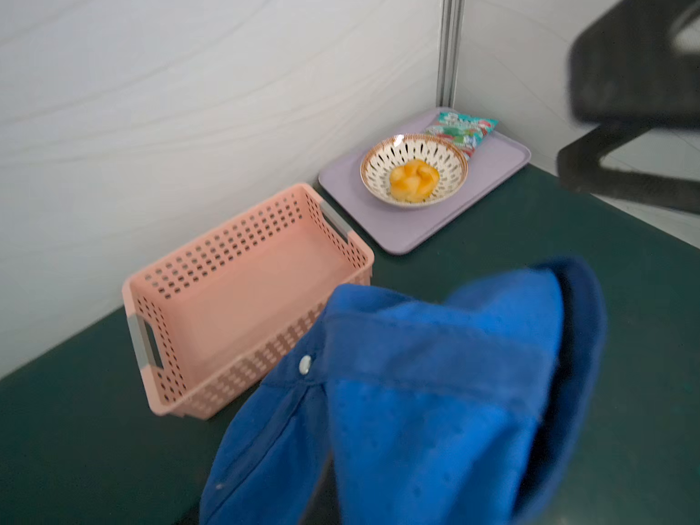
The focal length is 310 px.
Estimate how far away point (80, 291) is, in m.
0.447
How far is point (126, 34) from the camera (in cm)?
34.6
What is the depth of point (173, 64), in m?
0.389
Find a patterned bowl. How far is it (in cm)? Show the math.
Pixel: (379, 169)
Edge pixels: (360, 171), (467, 171)
Span in the image = 467 - 360 = 107 px
Actual span ≈ 20.0 cm
Depth = focal length · actual span / span in the image = 310 · 20.0 / 107 = 57.9 cm
